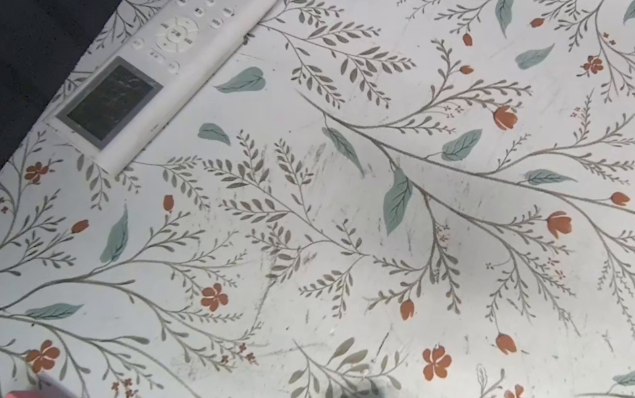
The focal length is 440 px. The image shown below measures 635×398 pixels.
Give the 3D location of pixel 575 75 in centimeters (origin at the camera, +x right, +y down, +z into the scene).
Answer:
(17.2, -7.9, 26.9)

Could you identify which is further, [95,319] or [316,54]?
[316,54]

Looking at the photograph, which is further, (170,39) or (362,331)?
(170,39)

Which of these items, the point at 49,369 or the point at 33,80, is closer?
the point at 49,369

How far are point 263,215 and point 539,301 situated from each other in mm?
168

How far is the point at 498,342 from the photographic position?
0.221 meters

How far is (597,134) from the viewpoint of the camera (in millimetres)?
251

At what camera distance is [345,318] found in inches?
9.69

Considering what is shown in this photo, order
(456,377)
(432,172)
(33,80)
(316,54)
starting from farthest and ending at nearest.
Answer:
1. (33,80)
2. (316,54)
3. (432,172)
4. (456,377)

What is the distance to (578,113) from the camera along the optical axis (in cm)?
25.9

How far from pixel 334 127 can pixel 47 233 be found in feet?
0.574

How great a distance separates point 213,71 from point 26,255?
146 millimetres

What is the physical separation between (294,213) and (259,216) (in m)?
0.021

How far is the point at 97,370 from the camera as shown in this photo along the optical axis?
0.267 m

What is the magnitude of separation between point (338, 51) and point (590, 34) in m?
0.176

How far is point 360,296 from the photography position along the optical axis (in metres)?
0.249

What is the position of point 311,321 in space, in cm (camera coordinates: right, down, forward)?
(-0.1, 6.3, 25.0)

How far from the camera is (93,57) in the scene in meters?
0.349

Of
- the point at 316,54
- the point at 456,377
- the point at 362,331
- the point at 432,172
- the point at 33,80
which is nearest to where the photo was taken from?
the point at 456,377

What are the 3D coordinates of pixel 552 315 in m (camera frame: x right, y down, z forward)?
(0.129, 0.060, 0.219)

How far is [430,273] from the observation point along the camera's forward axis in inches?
9.61

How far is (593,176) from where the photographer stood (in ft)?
0.792

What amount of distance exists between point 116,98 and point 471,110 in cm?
21.8
